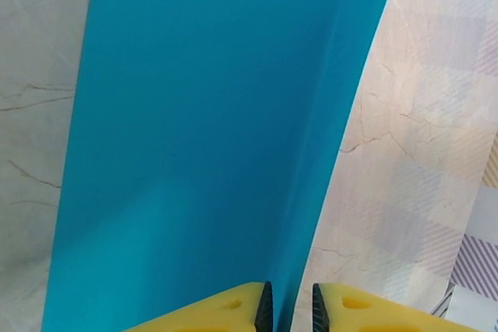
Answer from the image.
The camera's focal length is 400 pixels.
Tell me the gap between the fingertips and the teal paper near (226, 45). Use cm. -> About 7.6 cm.
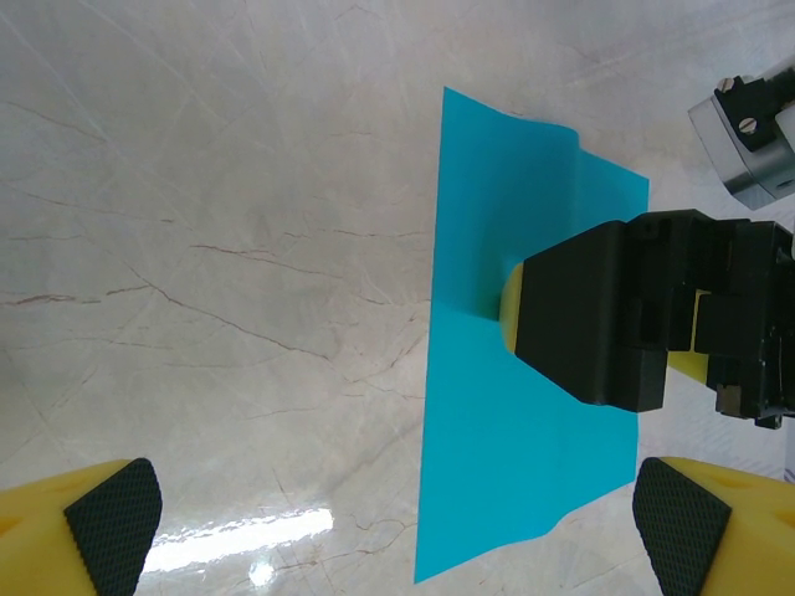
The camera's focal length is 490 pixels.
Tell me the gap between the fingertips and the teal paper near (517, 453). Use cm. -> About 15.6 cm.
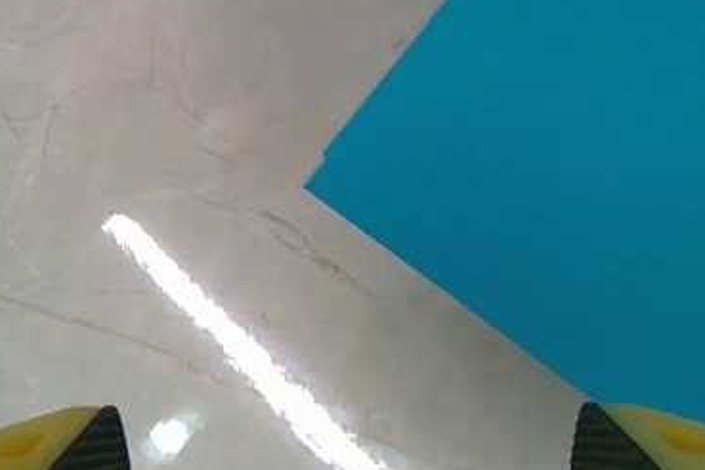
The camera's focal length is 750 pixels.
Tell me the gap between the fingertips and the teal sheet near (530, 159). Use cm. -> About 5.2 cm.
